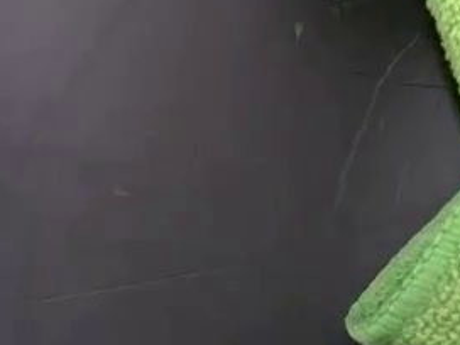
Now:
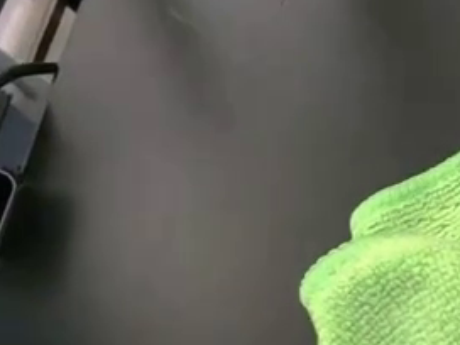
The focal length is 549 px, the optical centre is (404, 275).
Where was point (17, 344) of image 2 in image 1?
out of view
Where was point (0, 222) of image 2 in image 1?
out of view
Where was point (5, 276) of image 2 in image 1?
out of view
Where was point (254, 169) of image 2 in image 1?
out of view
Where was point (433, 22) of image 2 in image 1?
out of view
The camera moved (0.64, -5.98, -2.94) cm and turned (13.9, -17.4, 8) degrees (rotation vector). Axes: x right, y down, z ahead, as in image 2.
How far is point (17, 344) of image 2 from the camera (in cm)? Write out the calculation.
Same point in image 1: out of view, so can't triangulate
Depth by eye ≈ 24.0 cm
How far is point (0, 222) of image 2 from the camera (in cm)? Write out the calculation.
Same point in image 1: out of view, so can't triangulate
Depth by eye ≈ 25.8 cm
